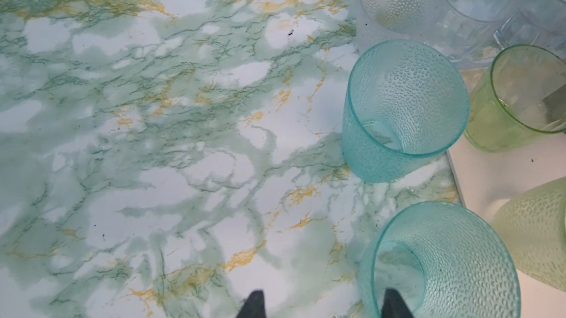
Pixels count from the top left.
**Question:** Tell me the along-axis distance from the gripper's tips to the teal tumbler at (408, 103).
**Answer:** 20.0 cm more.

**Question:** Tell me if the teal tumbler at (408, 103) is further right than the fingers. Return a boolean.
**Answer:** true

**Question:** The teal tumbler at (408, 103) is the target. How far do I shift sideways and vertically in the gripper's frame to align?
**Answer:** Go 7.6 cm to the right and 3.8 cm down.

